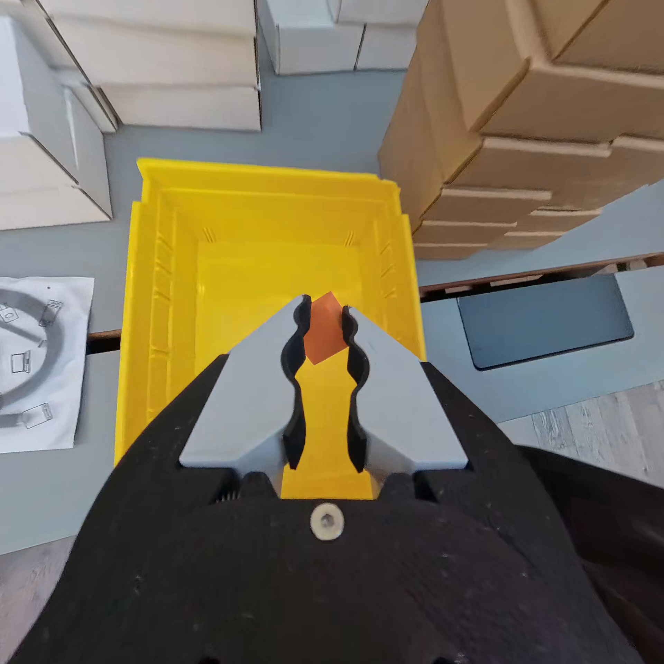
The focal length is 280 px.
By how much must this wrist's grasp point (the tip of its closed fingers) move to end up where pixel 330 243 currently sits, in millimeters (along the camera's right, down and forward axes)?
(-2, -90, 176)

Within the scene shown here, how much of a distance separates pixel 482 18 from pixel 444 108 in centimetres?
5.1

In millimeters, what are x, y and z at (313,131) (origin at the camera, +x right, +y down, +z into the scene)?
(-24, -256, 357)

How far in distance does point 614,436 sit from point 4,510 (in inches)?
70.51

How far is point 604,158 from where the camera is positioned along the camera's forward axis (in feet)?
0.67

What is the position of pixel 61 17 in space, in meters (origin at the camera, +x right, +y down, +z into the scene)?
(-0.205, -0.239, 0.212)

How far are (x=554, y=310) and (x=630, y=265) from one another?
0.532 ft

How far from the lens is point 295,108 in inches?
14.11

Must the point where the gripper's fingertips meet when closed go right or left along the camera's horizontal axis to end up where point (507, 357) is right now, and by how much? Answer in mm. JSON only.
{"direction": "right", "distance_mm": 220}

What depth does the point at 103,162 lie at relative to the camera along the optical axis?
0.30 metres

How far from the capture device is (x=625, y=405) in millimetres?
1227

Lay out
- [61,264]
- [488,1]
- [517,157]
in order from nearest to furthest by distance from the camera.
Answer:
[488,1] → [517,157] → [61,264]

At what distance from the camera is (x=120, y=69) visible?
0.822 feet

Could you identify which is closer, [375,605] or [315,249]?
[375,605]

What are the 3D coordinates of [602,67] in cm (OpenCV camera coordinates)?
(14.1, -13.8, 14.5)

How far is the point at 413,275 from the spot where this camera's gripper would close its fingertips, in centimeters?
10.8

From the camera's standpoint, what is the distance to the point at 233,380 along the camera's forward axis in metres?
0.09

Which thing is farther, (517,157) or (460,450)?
(517,157)

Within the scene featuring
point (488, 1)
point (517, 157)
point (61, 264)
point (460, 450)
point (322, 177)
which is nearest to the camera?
point (460, 450)

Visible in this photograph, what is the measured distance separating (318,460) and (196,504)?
252 millimetres

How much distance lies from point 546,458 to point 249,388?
1.036 ft

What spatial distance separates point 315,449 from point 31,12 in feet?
1.39

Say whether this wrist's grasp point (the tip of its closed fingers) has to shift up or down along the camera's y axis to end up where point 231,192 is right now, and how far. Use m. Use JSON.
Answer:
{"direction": "up", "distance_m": 0.107}

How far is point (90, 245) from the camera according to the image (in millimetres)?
289

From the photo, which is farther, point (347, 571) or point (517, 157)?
point (517, 157)

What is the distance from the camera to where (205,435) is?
0.228 feet

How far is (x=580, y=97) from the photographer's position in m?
0.16
